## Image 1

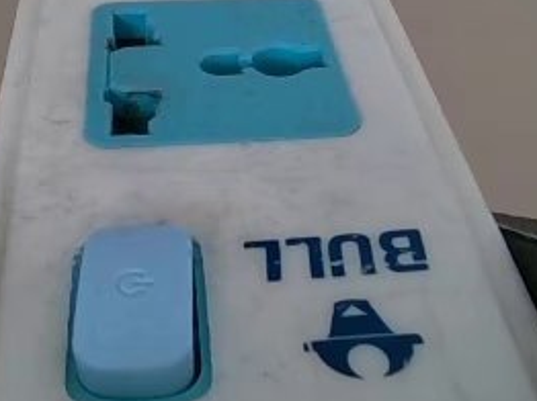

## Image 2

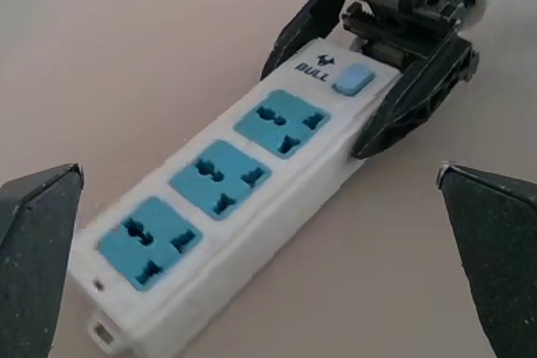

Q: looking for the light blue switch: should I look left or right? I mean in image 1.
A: Left
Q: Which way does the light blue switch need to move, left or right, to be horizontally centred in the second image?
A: Left
